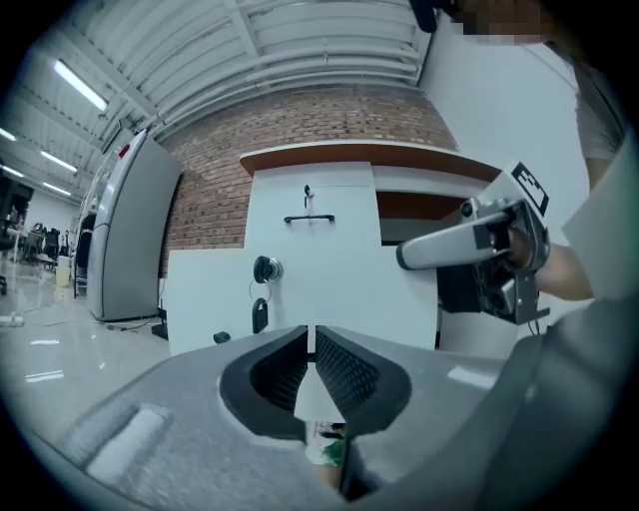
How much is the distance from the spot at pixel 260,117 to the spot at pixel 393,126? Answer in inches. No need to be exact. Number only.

51

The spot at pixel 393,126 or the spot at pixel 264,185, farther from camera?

spot at pixel 393,126

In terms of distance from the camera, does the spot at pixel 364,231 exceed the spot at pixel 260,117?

no

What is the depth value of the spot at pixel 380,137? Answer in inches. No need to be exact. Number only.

38

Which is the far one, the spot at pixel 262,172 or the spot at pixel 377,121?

spot at pixel 377,121

